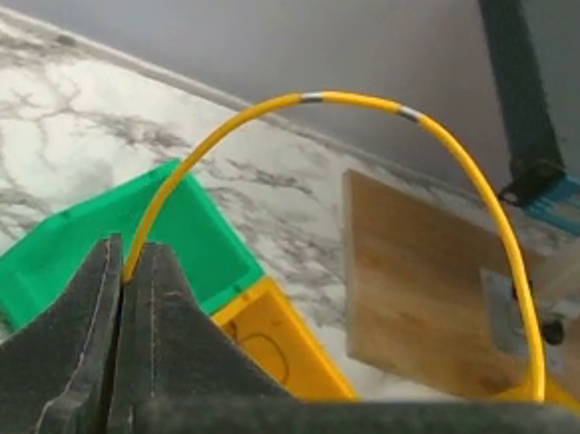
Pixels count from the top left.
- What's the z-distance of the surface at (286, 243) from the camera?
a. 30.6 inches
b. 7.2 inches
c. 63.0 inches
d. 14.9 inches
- a
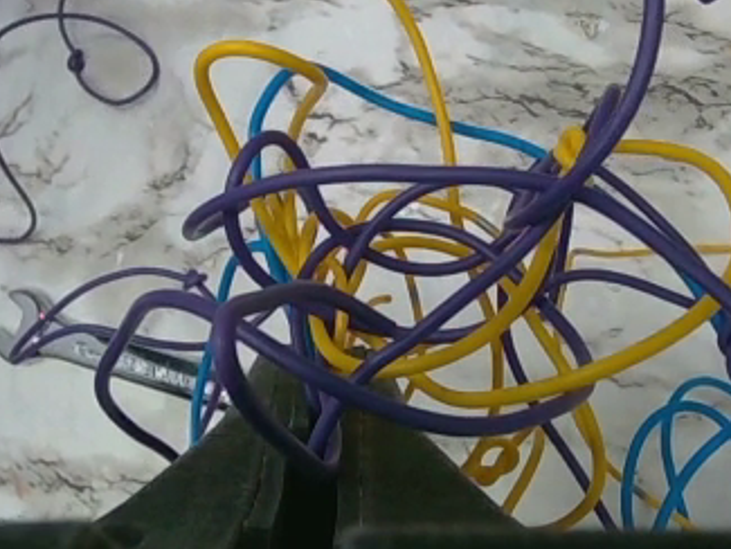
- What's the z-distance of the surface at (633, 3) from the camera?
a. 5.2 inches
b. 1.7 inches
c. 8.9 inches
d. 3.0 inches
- c
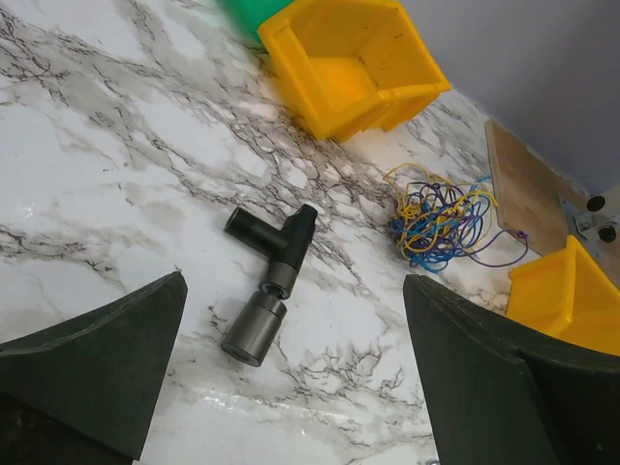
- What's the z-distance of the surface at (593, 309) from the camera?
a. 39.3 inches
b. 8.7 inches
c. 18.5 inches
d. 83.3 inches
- c
